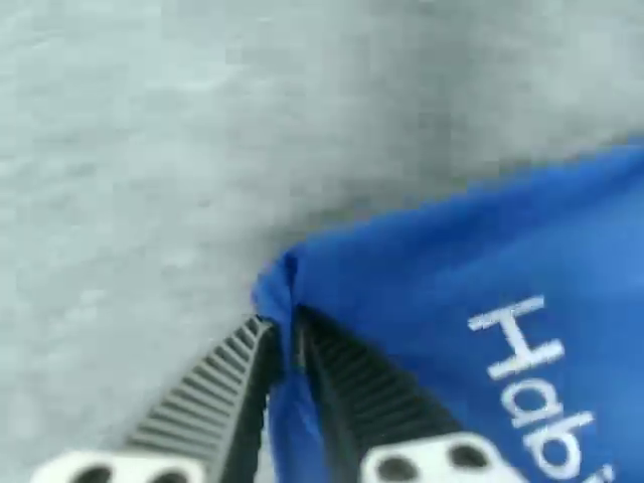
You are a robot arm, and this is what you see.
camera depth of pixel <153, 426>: 3.3 inches
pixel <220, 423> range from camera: 3.3 inches
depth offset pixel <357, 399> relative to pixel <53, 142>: -1.7 inches
